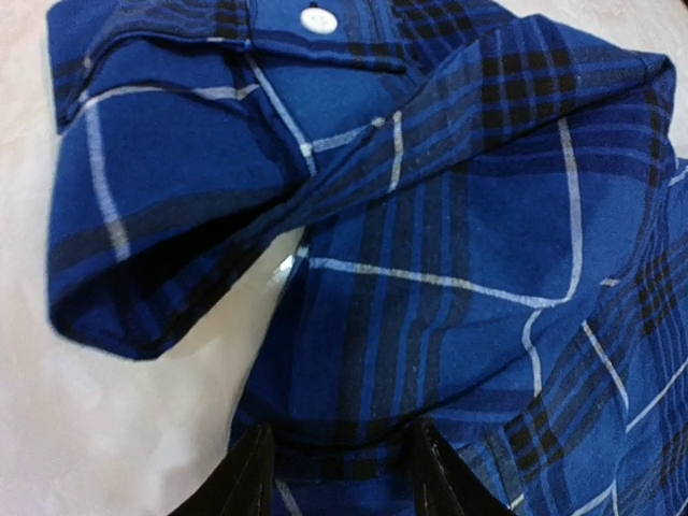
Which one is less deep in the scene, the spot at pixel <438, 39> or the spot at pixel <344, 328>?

the spot at pixel <344, 328>

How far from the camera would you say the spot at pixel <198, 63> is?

3.4 inches

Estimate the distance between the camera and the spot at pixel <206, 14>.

3.6 inches

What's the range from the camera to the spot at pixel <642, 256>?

5.1 inches

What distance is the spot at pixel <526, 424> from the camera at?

4.1 inches

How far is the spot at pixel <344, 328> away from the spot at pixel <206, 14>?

4.0 inches

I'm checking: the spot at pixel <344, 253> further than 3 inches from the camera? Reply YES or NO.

YES

